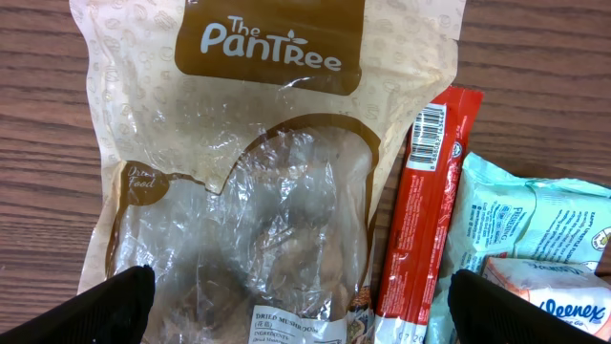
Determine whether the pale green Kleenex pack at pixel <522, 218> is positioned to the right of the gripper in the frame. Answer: Yes.
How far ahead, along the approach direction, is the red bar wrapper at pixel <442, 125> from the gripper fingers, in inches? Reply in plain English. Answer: To be level with the red bar wrapper at pixel <442, 125>, the gripper must still advance 2.8 in.
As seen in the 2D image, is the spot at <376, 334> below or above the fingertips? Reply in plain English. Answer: In the 2D image, the spot at <376, 334> is below the fingertips.
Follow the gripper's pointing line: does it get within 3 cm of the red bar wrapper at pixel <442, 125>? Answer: No.
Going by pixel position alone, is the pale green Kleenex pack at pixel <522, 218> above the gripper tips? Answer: Yes.
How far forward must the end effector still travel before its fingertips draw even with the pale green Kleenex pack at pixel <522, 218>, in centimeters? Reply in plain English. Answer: For the fingertips to be even with the pale green Kleenex pack at pixel <522, 218>, the arm must advance 5.0 cm.
